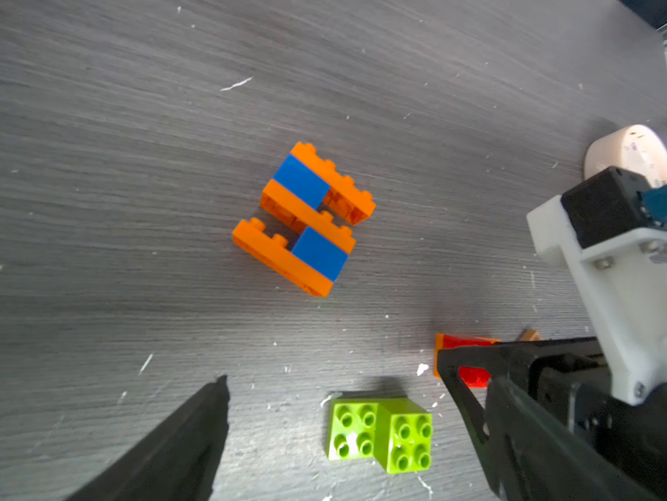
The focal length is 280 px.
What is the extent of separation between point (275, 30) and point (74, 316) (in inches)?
8.59

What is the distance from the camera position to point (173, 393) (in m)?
0.166

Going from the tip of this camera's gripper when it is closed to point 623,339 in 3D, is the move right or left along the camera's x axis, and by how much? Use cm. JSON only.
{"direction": "right", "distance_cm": 11.0}

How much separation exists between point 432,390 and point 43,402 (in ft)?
0.775

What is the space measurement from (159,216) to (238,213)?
0.044 metres

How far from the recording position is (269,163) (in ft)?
0.653

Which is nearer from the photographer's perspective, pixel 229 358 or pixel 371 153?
pixel 229 358

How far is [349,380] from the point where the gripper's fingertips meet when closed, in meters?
0.112

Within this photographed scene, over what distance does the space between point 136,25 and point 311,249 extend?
0.571ft

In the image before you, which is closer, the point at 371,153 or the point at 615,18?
the point at 371,153

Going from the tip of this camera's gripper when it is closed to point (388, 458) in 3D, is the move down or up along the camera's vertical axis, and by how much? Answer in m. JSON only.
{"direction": "down", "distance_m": 0.073}

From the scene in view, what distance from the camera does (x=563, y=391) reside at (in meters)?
0.103

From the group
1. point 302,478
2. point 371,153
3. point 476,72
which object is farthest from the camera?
point 476,72

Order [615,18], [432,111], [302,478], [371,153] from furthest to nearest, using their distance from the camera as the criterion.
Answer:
[615,18] > [432,111] > [371,153] > [302,478]

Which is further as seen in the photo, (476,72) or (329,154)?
(476,72)

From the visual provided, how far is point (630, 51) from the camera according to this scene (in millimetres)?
422

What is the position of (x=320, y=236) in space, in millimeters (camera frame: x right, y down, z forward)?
(-7, -8, 172)

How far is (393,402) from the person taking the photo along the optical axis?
0.202m

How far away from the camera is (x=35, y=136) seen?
0.159 metres

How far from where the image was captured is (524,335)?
26.3cm

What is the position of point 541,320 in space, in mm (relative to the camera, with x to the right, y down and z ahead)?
(212, 67, 273)

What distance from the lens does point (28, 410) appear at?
14.6cm

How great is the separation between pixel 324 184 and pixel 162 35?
0.141m

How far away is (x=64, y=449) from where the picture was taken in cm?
14.9

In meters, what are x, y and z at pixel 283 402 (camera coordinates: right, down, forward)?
(-0.031, 0.091, 0.185)

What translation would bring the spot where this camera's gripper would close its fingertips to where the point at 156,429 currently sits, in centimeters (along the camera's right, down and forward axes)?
(-5.1, -0.6, -2.2)
